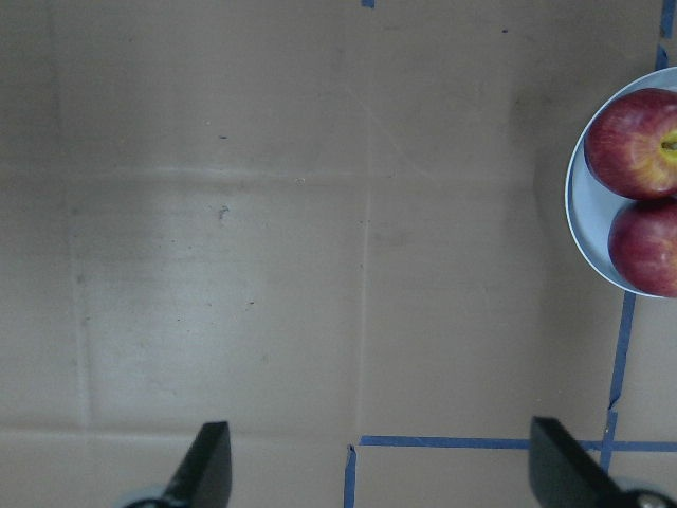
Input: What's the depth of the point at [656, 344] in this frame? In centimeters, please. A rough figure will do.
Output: Approx. 43 cm.
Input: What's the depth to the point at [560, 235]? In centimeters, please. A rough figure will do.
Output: Approx. 41 cm.
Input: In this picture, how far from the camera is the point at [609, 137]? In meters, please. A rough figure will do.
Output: Approx. 0.34 m.
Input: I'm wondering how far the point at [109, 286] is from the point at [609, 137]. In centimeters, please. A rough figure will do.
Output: Approx. 41 cm.
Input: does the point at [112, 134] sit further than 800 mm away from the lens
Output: No.
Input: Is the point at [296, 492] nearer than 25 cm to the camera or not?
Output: No.
